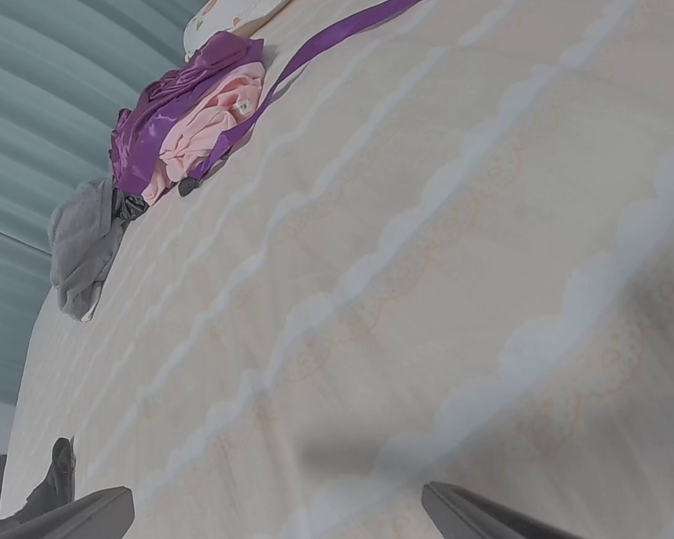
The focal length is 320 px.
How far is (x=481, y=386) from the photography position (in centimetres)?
10.0

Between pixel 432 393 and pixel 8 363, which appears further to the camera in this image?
pixel 8 363

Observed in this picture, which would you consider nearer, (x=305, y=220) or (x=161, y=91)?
(x=305, y=220)

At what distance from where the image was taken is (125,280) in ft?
1.198

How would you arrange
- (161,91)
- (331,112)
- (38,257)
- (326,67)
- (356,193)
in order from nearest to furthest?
1. (356,193)
2. (331,112)
3. (326,67)
4. (161,91)
5. (38,257)

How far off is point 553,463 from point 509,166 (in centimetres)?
11.2

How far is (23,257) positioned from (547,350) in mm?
2095

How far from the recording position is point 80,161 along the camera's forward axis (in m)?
1.208

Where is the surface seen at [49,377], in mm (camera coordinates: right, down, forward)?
(-619, 212, 486)

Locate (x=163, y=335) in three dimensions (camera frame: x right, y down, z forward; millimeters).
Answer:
(-144, 52, 236)

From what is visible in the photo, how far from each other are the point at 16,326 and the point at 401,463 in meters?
2.402

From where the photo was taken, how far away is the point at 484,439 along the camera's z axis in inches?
3.57

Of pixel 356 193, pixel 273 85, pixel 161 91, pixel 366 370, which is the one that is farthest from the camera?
pixel 161 91

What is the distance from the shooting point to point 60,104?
1.036m

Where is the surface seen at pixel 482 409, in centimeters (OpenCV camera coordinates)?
(4.9, 4.3, 9.6)

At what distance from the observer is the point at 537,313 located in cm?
10.1

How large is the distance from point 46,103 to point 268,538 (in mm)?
1749

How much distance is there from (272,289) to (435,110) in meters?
0.135

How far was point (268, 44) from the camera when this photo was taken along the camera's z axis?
16.36 inches

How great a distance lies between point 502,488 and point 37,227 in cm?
197.7

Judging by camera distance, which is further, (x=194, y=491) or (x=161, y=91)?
(x=161, y=91)

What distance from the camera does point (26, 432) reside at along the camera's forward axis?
495mm

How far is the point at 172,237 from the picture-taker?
12.51 inches
